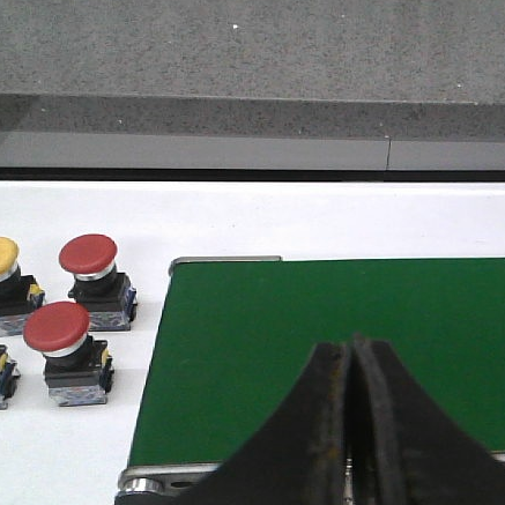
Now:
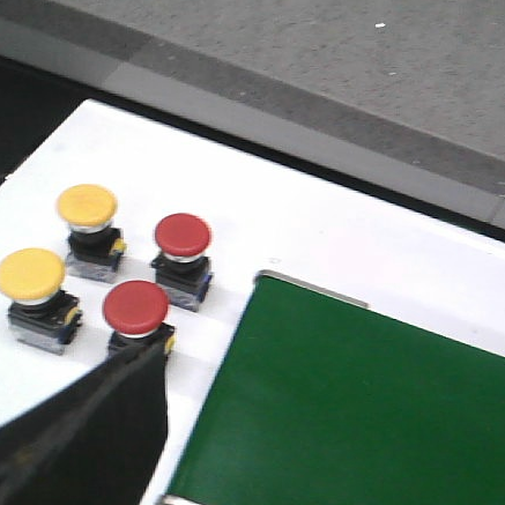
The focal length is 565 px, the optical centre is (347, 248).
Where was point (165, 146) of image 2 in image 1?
[66, 195]
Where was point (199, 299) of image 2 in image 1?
[128, 317]
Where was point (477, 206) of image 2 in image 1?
[371, 155]
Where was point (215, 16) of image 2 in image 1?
[73, 62]
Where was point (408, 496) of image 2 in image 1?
hidden
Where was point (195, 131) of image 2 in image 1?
[92, 174]
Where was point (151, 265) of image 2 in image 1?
[69, 295]
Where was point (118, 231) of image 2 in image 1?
[30, 278]
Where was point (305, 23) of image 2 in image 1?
[161, 44]
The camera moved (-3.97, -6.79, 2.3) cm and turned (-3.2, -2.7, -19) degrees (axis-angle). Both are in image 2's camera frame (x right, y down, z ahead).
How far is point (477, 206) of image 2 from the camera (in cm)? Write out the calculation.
Match in image 1: (371, 155)
Lens distortion: small
With the camera's turn undone = (371, 155) rotated by (3.2, 2.7, 19) degrees = (432, 140)
Shift in y = 140 - 206 = -66 px
Pixels from centre = 140 - 248 = -108 px
Depth = (focal length * move down - pixels from centre * move ahead) / shift = (565 * (-6.79) - (-108) * 2.3) / (-66) = (-3836.35 - (-248.4)) / (-66) = -3587.95 / (-66) = 54.4 cm
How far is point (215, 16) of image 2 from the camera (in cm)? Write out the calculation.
Match in image 1: (73, 62)
Lens distortion: small
With the camera's turn undone = (73, 62) rotated by (3.2, 2.7, 19) degrees = (179, -45)
Shift in y = -45 - 16 = -61 px
Pixels from centre = -45 - 248 = -293 px
Depth = (focal length * move down - pixels from centre * move ahead) / shift = (565 * (-6.79) - (-293) * 2.3) / (-61) = (-3836.35 - (-673.9)) / (-61) = -3162.45 / (-61) = 51.8 cm
